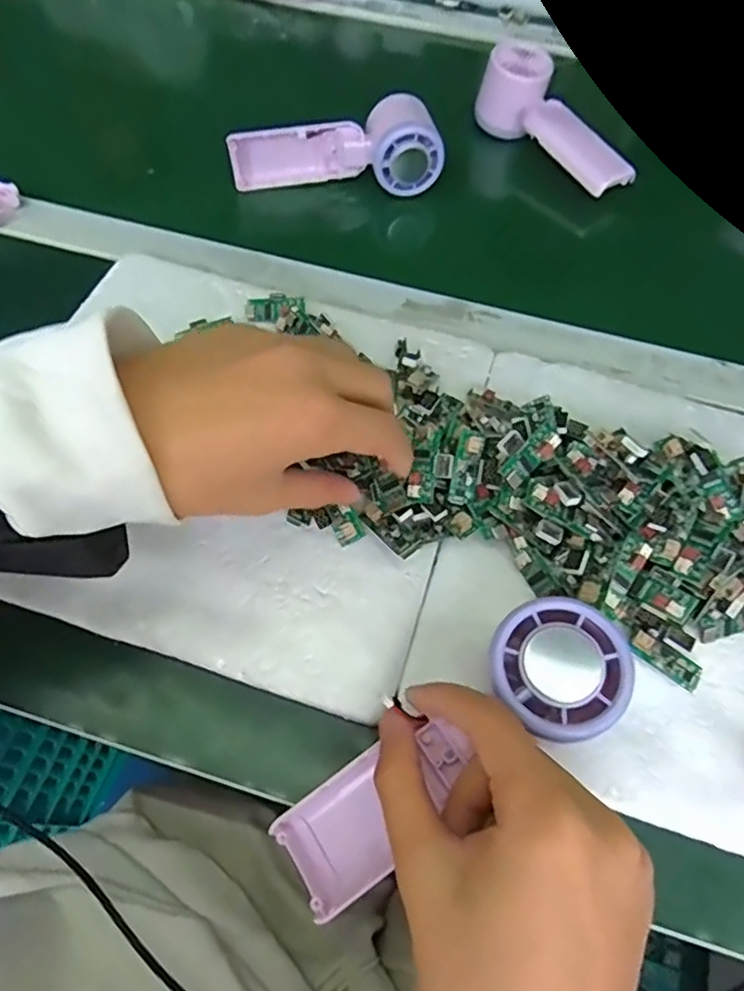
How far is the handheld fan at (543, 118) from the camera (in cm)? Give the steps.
Endpoints: (491, 51), (599, 197)
True size ≈ 15.6 cm
Apparent size = √((599 − 491)² + (197 − 51)²) = 182 px
Focal length ≈ 600 px
Depth = focal length × true size / apparent size = 600 × 15.6 / 182 = 51.4 cm
